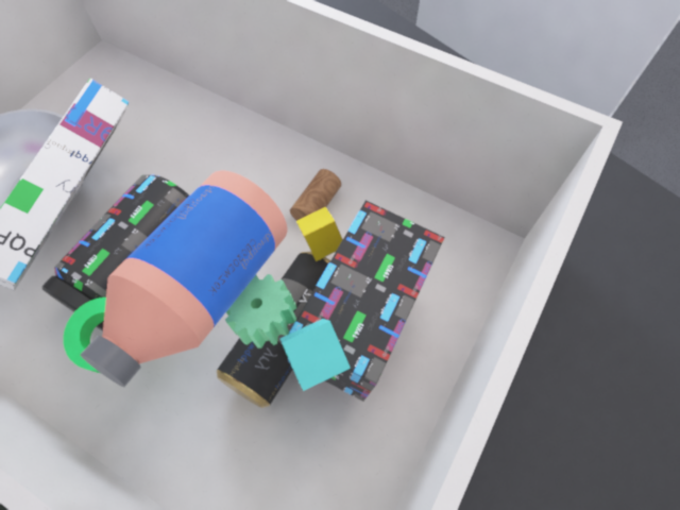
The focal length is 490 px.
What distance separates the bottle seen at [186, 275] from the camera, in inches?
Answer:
10.8
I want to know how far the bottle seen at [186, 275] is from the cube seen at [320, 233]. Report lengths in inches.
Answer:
6.1
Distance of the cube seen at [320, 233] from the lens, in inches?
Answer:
16.1
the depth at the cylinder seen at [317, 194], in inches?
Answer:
19.3
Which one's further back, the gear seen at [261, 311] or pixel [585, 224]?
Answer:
pixel [585, 224]
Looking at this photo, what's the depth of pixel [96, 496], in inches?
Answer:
12.0
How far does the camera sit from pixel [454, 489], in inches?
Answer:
9.6
